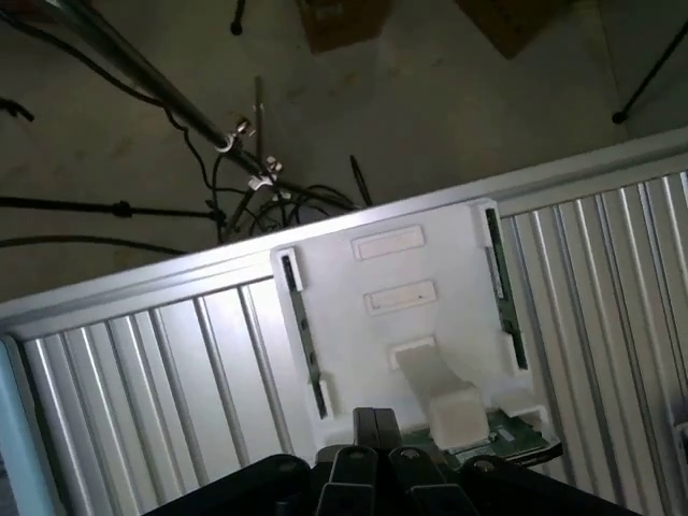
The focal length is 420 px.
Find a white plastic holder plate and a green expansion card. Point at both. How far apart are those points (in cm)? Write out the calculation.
White plastic holder plate: pixel (383, 285), depth ≈ 35.7 cm
Green expansion card: pixel (514, 441), depth ≈ 30.5 cm
Offset across the image ≈ 14.3 cm
Depth offset = 35.7 - 30.5 = 5.2 cm
Distance = sqrt(offset across the image^2 + depth offset^2) = sqrt(14.3^2 + 5.2^2) = 15.2 cm
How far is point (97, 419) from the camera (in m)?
0.36
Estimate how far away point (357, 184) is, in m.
1.19
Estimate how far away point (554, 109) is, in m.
1.21
